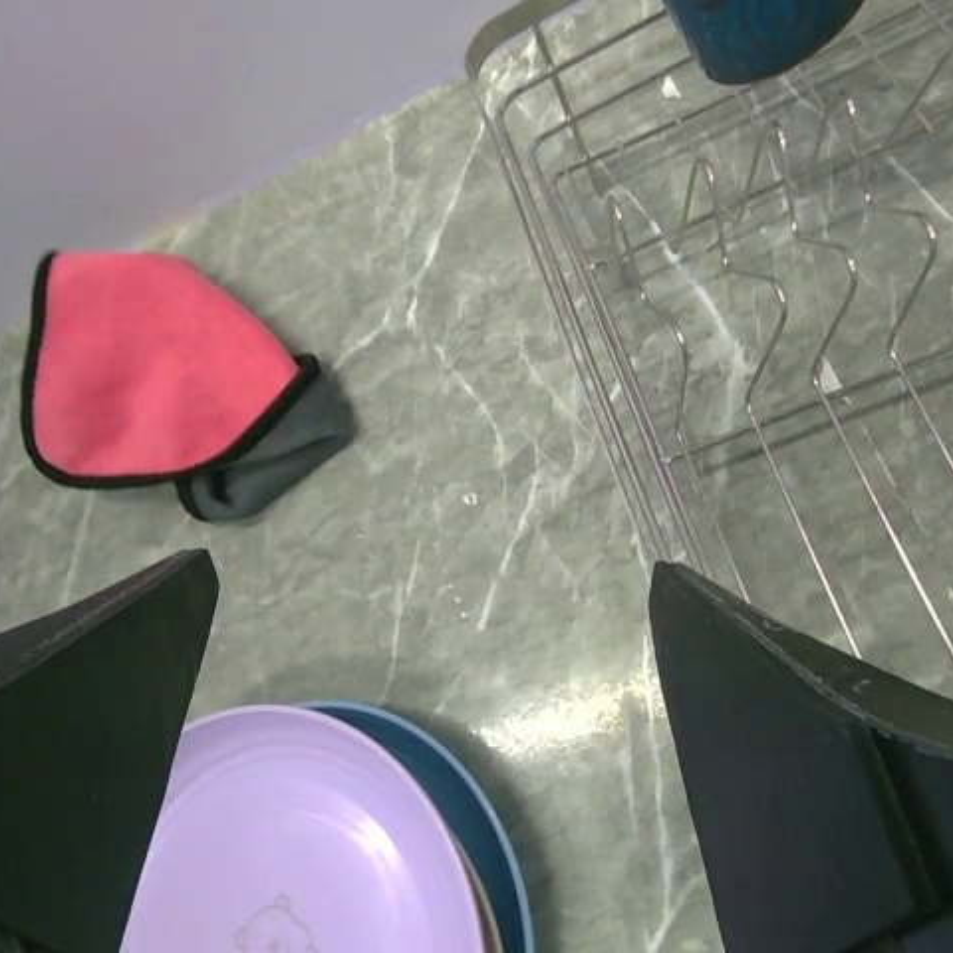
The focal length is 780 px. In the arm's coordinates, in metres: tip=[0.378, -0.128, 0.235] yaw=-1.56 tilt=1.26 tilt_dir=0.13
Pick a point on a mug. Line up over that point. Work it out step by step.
Mug: pixel (745, 40)
Going straight down, the gripper lands at: (623, 689)
Offset right in the picture: about 0.076 m
Offset up in the picture: about 0.203 m
Picture right, in the arm's axes = (cos(yaw), sin(yaw)) = (cos(-1.56), sin(-1.56)) = (0.011, -1.000)
Picture up, in the arm's axes = (-sin(yaw), cos(yaw)) = (1.000, 0.011)
Move = offset right * picture right + offset up * picture up = 0.076 * (0.011, -1.000) + 0.203 * (1.000, 0.011) = (0.204, -0.074) m
Goal = tip + move = (0.378, -0.128) + (0.204, -0.074) = (0.582, -0.202) m
Length of the move = sqrt(0.204^2 + (-0.074)^2) = 0.217 m
Lined up already (within 0.02 m)? 0.217 >= 0.02, so no
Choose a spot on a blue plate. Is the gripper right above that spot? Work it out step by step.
Blue plate: pixel (439, 773)
Going straight down, the gripper lands at: (623, 689)
Offset right in the picture: about -0.075 m
Offset up in the picture: about -0.036 m
Picture right, in the arm's axes = (cos(yaw), sin(yaw)) = (cos(-1.56), sin(-1.56)) = (0.011, -1.000)
Picture up, in the arm's axes = (-sin(yaw), cos(yaw)) = (1.000, 0.011)
Move = offset right * picture right + offset up * picture up = -0.075 * (0.011, -1.000) + (-0.036) * (1.000, 0.011) = (-0.037, 0.075) m
Goal = tip + move = (0.378, -0.128) + (-0.037, 0.075) = (0.341, -0.053) m
Length of the move = sqrt((-0.037)^2 + 0.075^2) = 0.084 m
Lined up (within 0.02 m)? 0.084 >= 0.02, so no
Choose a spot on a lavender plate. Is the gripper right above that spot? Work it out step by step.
Lavender plate: pixel (298, 842)
Going straight down, the gripper lands at: (623, 689)
Offset right in the picture: about -0.134 m
Offset up in the picture: about -0.065 m
Picture right, in the arm's axes = (cos(yaw), sin(yaw)) = (cos(-1.56), sin(-1.56)) = (0.011, -1.000)
Picture up, in the arm's axes = (-sin(yaw), cos(yaw)) = (1.000, 0.011)
Move = offset right * picture right + offset up * picture up = -0.134 * (0.011, -1.000) + (-0.065) * (1.000, 0.011) = (-0.066, 0.133) m
Goal = tip + move = (0.378, -0.128) + (-0.066, 0.133) = (0.312, 0.005) m
Length of the move = sqrt((-0.066)^2 + 0.133^2) = 0.148 m
Lined up (within 0.02 m)? 0.148 >= 0.02, so no
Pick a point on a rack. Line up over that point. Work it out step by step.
Rack: pixel (818, 272)
Going straight down, the gripper lands at: (623, 689)
Offset right in the picture: about 0.104 m
Offset up in the picture: about 0.189 m
Picture right, in the arm's axes = (cos(yaw), sin(yaw)) = (cos(-1.56), sin(-1.56)) = (0.011, -1.000)
Picture up, in the arm's axes = (-sin(yaw), cos(yaw)) = (1.000, 0.011)
Move = offset right * picture right + offset up * picture up = 0.104 * (0.011, -1.000) + 0.189 * (1.000, 0.011) = (0.190, -0.102) m
Goal = tip + move = (0.378, -0.128) + (0.190, -0.102) = (0.568, -0.230) m
Length of the move = sqrt(0.190^2 + (-0.102)^2) = 0.216 m
Lined up already (within 0.02 m)? 0.216 >= 0.02, so no
